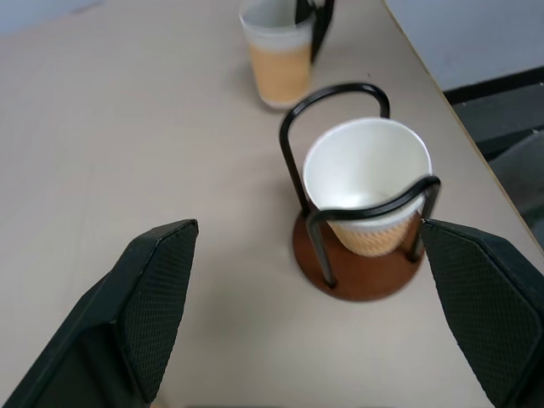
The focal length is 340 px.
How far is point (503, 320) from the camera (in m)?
0.07
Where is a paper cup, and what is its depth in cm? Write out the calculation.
Location: (280, 42)
Edge pixels: (250, 54), (310, 54)
Size in pixels = 310 - 250 = 60 px
Physical size ≈ 5.8 cm
Distance from the camera = focal length * physical size / size in pixels = 340 * 5.8 / 60 = 32.9 cm
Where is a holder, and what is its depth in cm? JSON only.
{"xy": [346, 275], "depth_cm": 26.6}
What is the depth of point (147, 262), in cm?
6.9
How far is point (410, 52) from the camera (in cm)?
38.6
